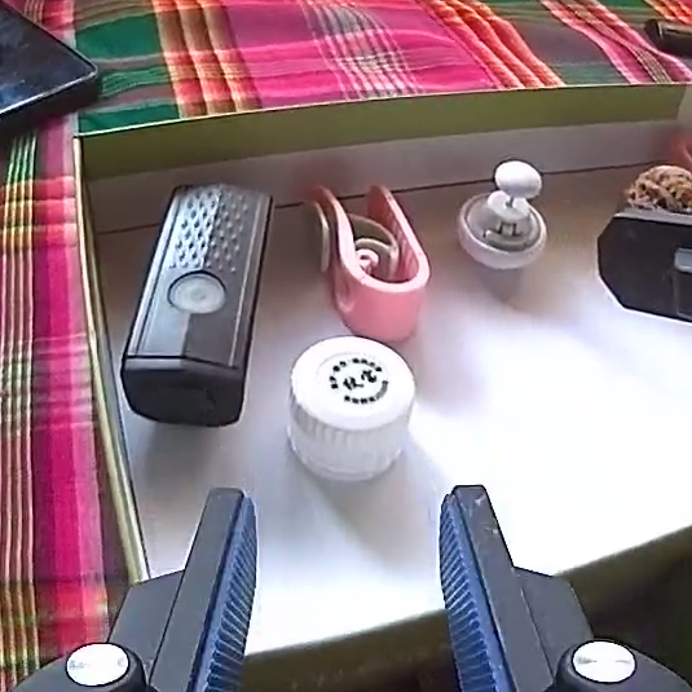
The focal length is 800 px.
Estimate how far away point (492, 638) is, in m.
0.084
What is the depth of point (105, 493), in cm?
16.8
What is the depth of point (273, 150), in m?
0.224
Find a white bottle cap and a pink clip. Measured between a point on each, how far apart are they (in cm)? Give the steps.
White bottle cap: pixel (348, 389), depth ≈ 17.0 cm
Pink clip: pixel (378, 273), depth ≈ 20.8 cm
Gap across the image ≈ 2.8 cm
Depth gap = 20.8 − 17.0 = 3.8 cm
Total distance = √(gap across the image² + depth gap²) = √(2.8² + 3.8²) = 4.7 cm
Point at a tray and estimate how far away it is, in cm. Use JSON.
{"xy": [629, 443], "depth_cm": 18.9}
